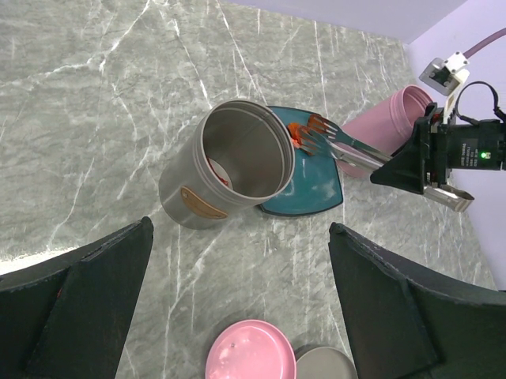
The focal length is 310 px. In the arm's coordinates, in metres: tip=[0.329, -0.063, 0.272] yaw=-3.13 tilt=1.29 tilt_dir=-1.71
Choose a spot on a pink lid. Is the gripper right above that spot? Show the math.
Pink lid: at (251, 350)
Where the gripper would land: (141, 275)
Gap right in the image ≈ 0.146 m
Gap up in the image ≈ -0.084 m
Image right, in the arm's axes = (cos(yaw), sin(yaw)) = (cos(-3.13), sin(-3.13)) = (-1.000, -0.012)
Image up, in the arm's axes = (-sin(yaw), cos(yaw)) = (0.012, -1.000)
Move = gap right × image right + gap up × image up = 0.146 × (-1.000, -0.012) + (-0.084) × (0.012, -1.000) = (-0.147, 0.082) m
Target = tip + move = (0.329, -0.063) + (-0.147, 0.082) = (0.182, 0.019) m
Distance to move = √((-0.147)² + 0.082²) = 0.168 m
Lined up (within 0.02 m)? 0.168 ≥ 0.02, so no
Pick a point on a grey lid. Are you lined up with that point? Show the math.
Grey lid: at (324, 362)
Where the gripper would land: (141, 275)
Gap right in the image ≈ 0.261 m
Gap up in the image ≈ -0.104 m
Image right, in the arm's axes = (cos(yaw), sin(yaw)) = (cos(-3.13), sin(-3.13)) = (-1.000, -0.012)
Image up, in the arm's axes = (-sin(yaw), cos(yaw)) = (0.012, -1.000)
Move = gap right × image right + gap up × image up = 0.261 × (-1.000, -0.012) + (-0.104) × (0.012, -1.000) = (-0.262, 0.101) m
Target = tip + move = (0.329, -0.063) + (-0.262, 0.101) = (0.067, 0.038) m
Distance to move = √((-0.262)² + 0.101²) = 0.281 m
Lined up (within 0.02 m)? 0.281 ≥ 0.02, so no
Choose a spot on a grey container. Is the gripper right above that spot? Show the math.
Grey container: at (241, 136)
Where the gripper would land: (141, 275)
Gap right in the image ≈ 0.076 m
Gap up in the image ≈ 0.159 m
Image right, in the arm's axes = (cos(yaw), sin(yaw)) = (cos(-3.13), sin(-3.13)) = (-1.000, -0.012)
Image up, in the arm's axes = (-sin(yaw), cos(yaw)) = (0.012, -1.000)
Move = gap right × image right + gap up × image up = 0.076 × (-1.000, -0.012) + 0.159 × (0.012, -1.000) = (-0.074, -0.160) m
Target = tip + move = (0.329, -0.063) + (-0.074, -0.160) = (0.255, -0.223) m
Distance to move = √((-0.074)² + (-0.160)²) = 0.176 m
Lined up (within 0.02 m)? 0.176 ≥ 0.02, so no
